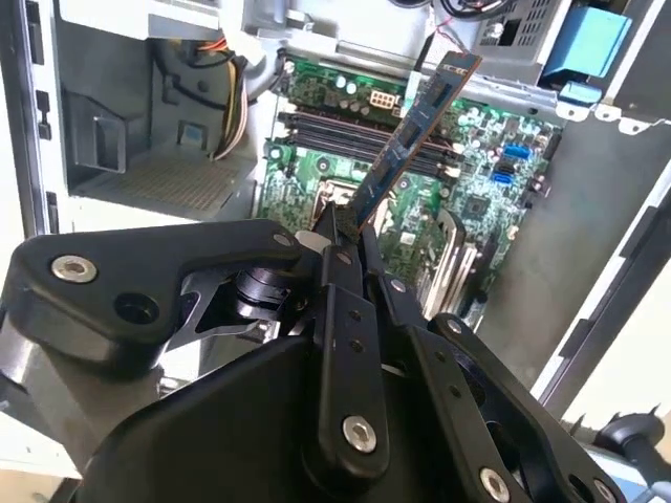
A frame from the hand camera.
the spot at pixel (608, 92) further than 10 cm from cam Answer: yes
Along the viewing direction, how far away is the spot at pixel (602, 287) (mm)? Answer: The spot at pixel (602, 287) sits about 247 mm away.
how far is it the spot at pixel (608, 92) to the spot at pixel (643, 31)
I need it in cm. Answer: It comes to 2.8 cm.
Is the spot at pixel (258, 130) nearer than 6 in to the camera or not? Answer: no
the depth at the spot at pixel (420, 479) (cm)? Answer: About 6.8 cm.
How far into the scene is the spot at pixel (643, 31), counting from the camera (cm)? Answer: It's roughly 19.7 cm from the lens.
